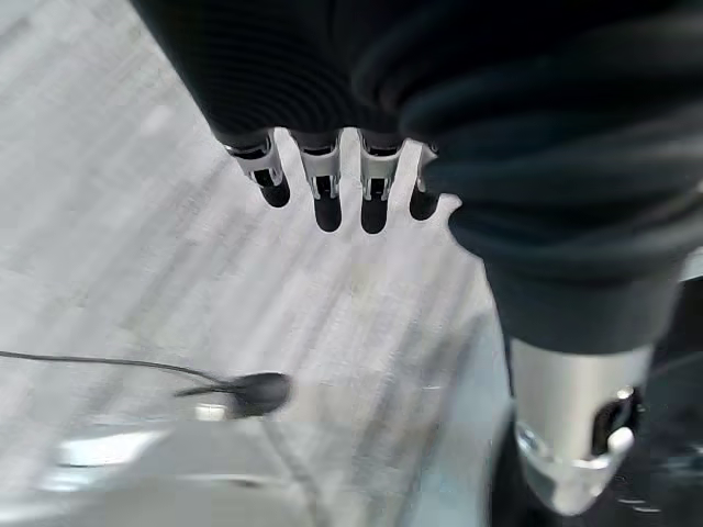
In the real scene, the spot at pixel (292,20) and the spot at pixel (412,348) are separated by 24.0 inches, point to point.
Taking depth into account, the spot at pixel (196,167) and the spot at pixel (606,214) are 26.1 inches apart.
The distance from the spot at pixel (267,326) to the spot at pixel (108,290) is 9.6 inches.
